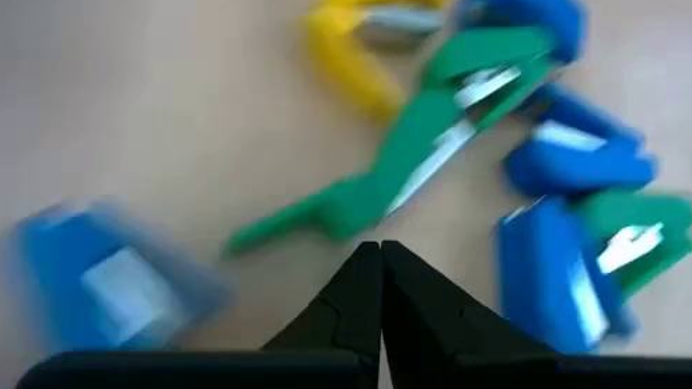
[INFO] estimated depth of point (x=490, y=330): 6 centimetres
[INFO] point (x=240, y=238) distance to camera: 10 centimetres
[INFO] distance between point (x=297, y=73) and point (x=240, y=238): 5 centimetres
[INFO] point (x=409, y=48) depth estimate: 13 centimetres
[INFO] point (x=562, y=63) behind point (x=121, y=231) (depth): 4 centimetres
